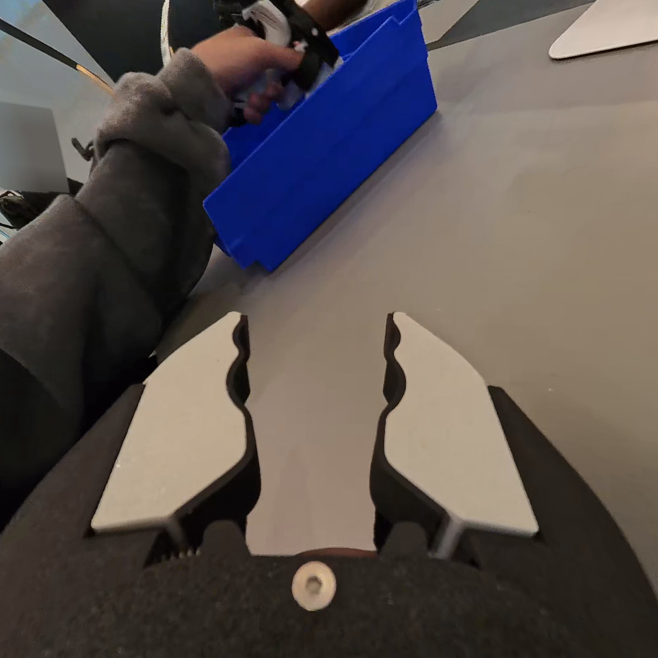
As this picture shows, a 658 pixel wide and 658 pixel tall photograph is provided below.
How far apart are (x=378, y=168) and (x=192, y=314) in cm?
28.5

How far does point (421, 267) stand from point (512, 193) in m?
0.081

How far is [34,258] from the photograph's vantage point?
0.326 m

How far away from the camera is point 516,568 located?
5.5cm

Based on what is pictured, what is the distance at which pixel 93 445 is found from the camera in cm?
7.1

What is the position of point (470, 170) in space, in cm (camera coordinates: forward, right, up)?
(30.7, 11.8, 13.3)

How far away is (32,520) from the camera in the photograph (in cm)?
5.8

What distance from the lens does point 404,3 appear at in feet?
1.158

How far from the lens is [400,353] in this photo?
4.05 inches

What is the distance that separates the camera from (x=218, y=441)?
7.4 centimetres

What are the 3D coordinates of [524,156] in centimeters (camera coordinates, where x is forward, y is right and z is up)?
(28.0, 14.8, 13.1)

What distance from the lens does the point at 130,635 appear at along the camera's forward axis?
4.2 cm

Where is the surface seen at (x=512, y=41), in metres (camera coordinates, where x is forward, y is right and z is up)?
(0.409, 0.201, 0.316)

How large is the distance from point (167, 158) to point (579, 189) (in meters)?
0.353

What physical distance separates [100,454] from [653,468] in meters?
0.178

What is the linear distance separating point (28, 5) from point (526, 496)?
5623 millimetres

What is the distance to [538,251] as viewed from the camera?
21.9cm

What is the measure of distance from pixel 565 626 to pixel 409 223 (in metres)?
0.293
